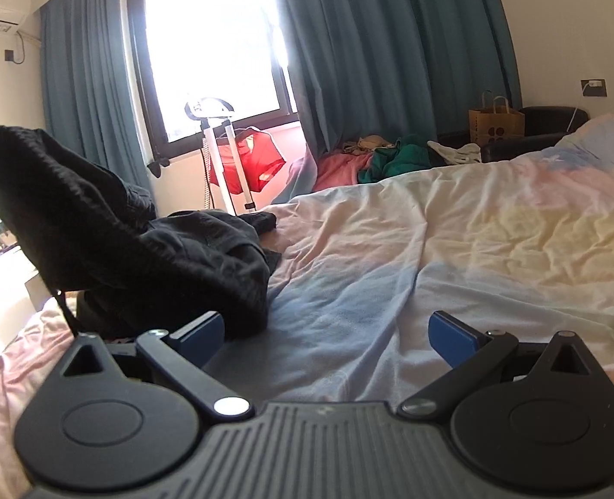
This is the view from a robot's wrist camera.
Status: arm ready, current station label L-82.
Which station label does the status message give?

L-82

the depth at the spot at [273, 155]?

1399 mm.

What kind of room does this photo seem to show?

It looks like a bedroom with a large bed near a curtained window.

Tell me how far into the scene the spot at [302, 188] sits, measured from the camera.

1419 mm.

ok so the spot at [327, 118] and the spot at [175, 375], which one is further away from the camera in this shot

The spot at [327, 118].

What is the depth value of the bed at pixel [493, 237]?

432 mm.

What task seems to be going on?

Handling or folding dark clothing

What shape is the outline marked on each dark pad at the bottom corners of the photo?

Oval

